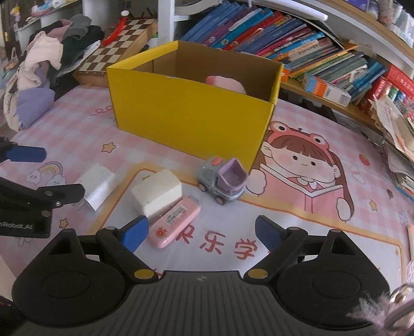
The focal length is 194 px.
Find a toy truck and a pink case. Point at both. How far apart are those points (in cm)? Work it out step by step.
Toy truck: at (223, 182), depth ≈ 21.3 cm
Pink case: at (174, 222), depth ≈ 19.9 cm
Difference across the image ≈ 6.7 cm
Depth difference = 21.3 − 19.9 = 1.4 cm
Distance = √(difference across the image² + depth difference²) = √(6.7² + 1.4²) = 6.8 cm
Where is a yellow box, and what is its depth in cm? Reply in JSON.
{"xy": [191, 111], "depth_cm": 22.8}
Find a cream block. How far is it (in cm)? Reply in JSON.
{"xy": [156, 192], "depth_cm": 19.5}
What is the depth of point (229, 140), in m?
0.238
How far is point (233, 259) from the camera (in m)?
0.193
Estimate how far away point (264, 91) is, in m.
0.363
